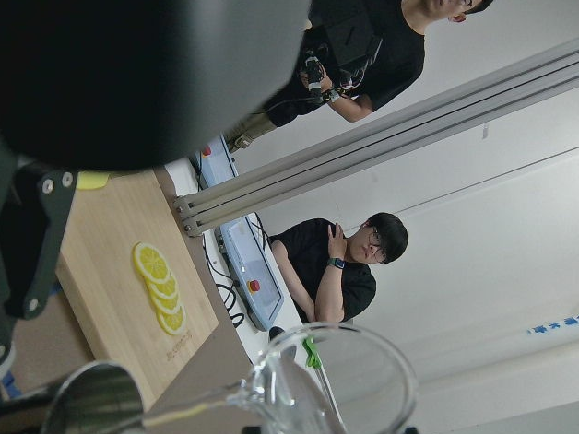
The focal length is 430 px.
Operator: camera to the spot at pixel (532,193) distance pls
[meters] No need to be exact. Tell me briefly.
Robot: Its depth is about 2.4 m.
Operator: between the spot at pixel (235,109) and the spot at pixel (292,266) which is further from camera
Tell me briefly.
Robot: The spot at pixel (292,266) is deeper.
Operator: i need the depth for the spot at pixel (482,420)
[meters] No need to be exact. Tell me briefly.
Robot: It's 2.2 m away.
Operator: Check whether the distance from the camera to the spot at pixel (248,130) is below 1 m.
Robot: No.
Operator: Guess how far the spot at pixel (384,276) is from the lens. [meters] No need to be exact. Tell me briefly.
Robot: 2.6 m, roughly.
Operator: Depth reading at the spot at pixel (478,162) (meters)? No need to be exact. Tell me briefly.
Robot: It's roughly 2.4 m from the lens.
